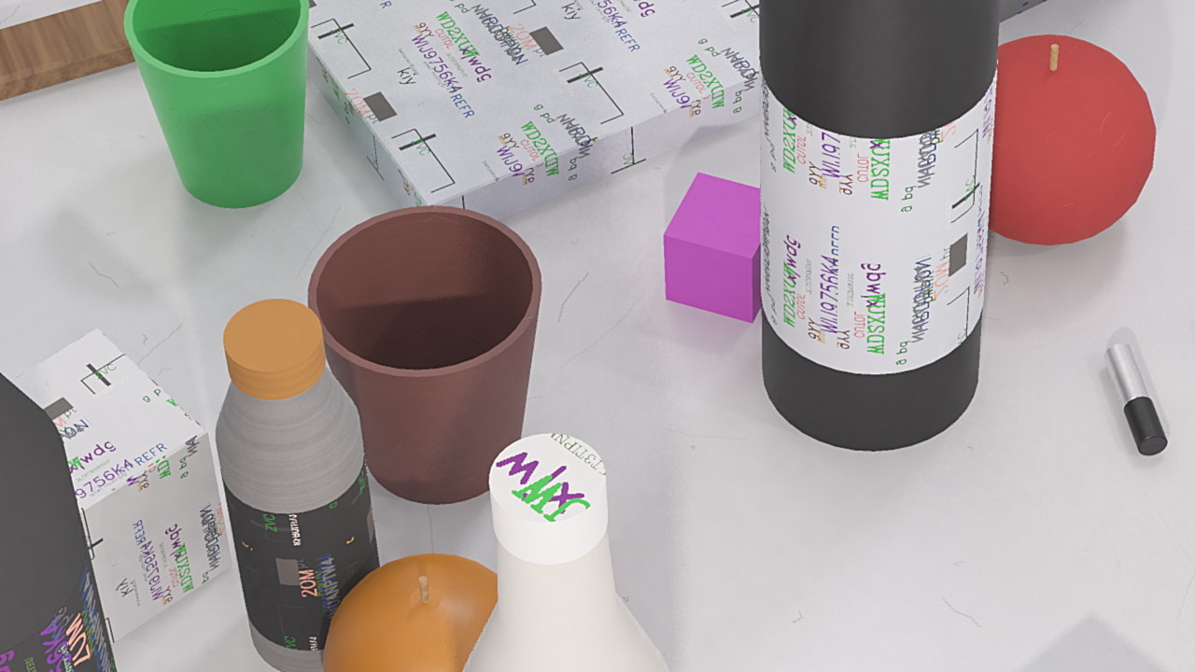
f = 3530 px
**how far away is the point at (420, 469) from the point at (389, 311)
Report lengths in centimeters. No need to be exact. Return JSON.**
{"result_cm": 6}

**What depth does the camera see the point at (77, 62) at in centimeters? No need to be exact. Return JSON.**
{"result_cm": 135}

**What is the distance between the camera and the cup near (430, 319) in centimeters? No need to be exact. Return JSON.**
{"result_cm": 122}

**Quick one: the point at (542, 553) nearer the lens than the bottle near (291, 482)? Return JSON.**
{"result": true}

